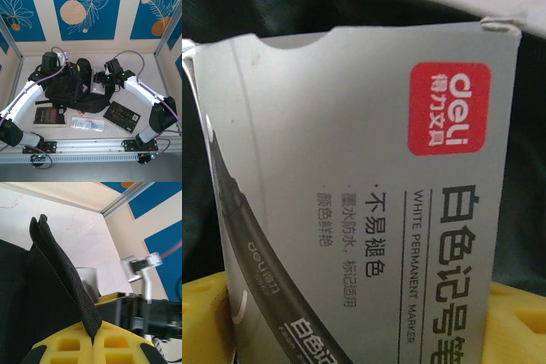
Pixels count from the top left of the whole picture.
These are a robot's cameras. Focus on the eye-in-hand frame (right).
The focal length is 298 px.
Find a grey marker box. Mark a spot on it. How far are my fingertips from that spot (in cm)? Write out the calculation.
Where the fingertips would meet: at (349, 289), depth ≈ 9.4 cm
Grey marker box: at (361, 197), depth ≈ 5.8 cm
Ahead = object depth - fingertip depth = 5.8 - 9.4 = -3.6 cm
Right of the fingertips ≈ 0.2 cm
Down from the fingertips ≈ -3.1 cm
Straight-line distance = √(ahead² + right² + down²) = √((-3.6)² + 0.2² + (-3.1)²) = 4.8 cm
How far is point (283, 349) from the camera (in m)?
0.07
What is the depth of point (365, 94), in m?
0.06
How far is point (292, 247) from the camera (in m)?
0.06
